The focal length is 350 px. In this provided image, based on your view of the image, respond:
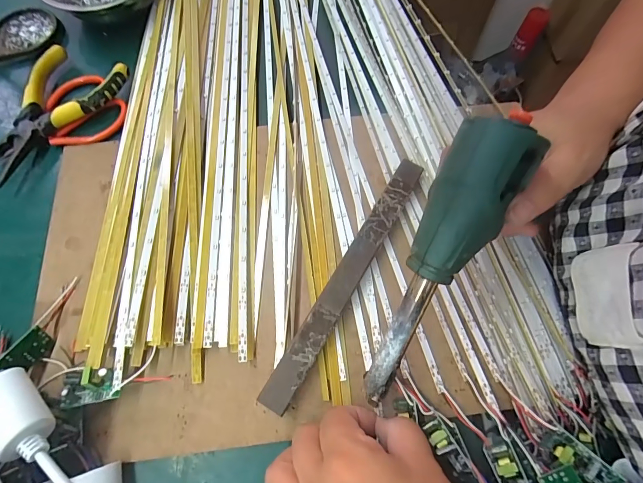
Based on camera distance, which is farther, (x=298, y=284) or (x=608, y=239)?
(x=298, y=284)

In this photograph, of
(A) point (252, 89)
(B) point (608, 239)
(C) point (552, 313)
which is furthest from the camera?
(A) point (252, 89)

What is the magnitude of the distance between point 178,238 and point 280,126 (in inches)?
5.58

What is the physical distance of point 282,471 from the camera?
0.649 ft

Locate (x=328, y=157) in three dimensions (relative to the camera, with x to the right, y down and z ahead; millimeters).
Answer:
(7, -76, 311)

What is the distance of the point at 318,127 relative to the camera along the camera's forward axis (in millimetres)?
323

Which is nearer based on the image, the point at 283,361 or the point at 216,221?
the point at 283,361

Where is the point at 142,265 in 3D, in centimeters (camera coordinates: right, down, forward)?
(-13.3, 1.8, 25.7)

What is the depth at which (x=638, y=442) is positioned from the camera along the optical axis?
183 millimetres

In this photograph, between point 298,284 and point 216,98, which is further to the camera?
point 216,98

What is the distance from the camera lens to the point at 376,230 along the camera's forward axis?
0.27 m

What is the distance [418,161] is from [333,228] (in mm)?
95

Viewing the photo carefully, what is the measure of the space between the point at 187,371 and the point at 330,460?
0.413 ft

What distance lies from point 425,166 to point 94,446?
320mm

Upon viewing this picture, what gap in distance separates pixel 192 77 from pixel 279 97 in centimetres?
8.2

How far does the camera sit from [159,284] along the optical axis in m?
0.25

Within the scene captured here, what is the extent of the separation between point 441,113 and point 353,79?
0.09 m

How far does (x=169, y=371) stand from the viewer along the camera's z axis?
0.25m

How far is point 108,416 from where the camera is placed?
9.37 inches

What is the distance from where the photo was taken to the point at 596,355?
20.2 centimetres

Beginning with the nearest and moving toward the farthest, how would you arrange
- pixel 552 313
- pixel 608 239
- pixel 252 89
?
pixel 608 239, pixel 552 313, pixel 252 89

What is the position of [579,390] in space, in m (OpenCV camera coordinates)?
(0.185, 0.107, 0.248)

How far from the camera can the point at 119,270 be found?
0.26 m
